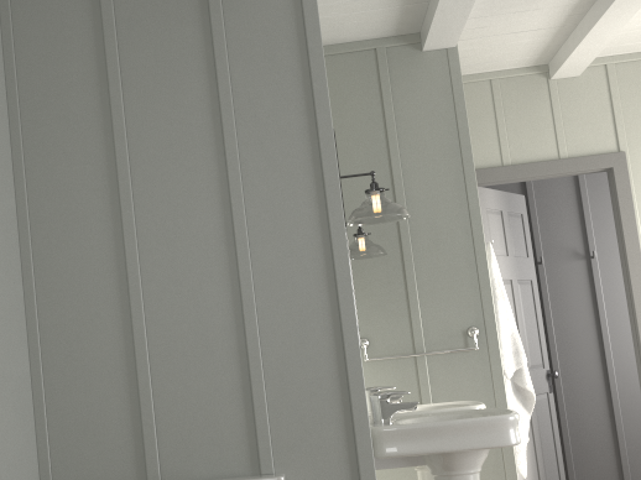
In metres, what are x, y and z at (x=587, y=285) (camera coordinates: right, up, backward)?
(1.85, -0.32, -8.00)

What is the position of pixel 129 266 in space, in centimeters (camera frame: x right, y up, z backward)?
(-69, -10, -389)

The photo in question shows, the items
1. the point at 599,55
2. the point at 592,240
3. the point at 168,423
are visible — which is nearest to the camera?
the point at 168,423

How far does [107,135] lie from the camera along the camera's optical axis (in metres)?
3.95

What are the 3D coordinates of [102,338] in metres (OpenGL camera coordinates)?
(-0.78, -0.35, -3.87)

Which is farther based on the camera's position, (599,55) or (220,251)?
(599,55)

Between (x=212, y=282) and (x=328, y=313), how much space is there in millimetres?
425

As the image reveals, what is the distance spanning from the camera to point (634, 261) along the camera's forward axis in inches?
263

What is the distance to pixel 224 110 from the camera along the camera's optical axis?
3.95 meters

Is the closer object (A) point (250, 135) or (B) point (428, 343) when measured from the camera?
(A) point (250, 135)

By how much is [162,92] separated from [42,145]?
486mm

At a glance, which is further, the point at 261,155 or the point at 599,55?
the point at 599,55

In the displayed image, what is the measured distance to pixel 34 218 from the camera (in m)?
3.92

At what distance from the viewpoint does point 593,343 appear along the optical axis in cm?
796

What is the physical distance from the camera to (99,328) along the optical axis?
3.87 metres

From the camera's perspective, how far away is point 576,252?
26.3ft

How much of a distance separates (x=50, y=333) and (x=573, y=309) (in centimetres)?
494

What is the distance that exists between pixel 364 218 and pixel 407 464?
0.98m

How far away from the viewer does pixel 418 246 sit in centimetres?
568

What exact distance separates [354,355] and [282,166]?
0.72 meters

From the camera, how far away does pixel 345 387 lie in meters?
3.85

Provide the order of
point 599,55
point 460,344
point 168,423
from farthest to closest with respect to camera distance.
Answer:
point 599,55
point 460,344
point 168,423

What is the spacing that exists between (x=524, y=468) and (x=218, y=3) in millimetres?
2966
